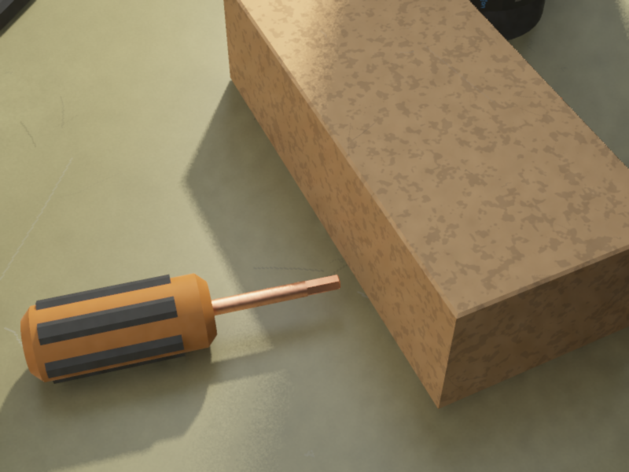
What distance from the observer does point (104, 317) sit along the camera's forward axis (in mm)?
257

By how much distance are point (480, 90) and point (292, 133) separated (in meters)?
0.062

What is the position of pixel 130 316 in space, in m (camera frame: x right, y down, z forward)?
(-0.050, 0.022, 0.258)

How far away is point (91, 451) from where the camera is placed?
25.7cm

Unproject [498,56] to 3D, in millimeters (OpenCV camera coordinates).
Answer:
(57, -56, 293)

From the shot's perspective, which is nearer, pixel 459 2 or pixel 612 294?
pixel 612 294

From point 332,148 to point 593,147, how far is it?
74 mm

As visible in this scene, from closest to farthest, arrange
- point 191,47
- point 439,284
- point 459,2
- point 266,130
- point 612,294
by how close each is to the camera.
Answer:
1. point 439,284
2. point 612,294
3. point 459,2
4. point 266,130
5. point 191,47

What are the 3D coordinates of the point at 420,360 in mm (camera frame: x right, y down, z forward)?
(30, 35, 265)

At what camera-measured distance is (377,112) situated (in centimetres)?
27.7

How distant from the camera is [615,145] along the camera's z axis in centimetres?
33.3

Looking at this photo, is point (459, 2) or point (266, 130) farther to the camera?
point (266, 130)

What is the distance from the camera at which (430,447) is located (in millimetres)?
258

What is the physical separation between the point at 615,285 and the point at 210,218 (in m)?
0.129

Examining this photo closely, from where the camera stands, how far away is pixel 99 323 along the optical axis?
0.257 metres

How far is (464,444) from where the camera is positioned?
0.258 m

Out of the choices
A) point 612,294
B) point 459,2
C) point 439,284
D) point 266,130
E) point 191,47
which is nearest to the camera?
point 439,284

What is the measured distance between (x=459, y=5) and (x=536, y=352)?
117mm

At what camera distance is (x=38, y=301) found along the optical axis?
263 mm

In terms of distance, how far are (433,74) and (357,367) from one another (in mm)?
91

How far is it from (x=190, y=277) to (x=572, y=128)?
0.385 feet

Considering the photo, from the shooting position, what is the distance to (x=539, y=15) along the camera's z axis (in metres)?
0.374
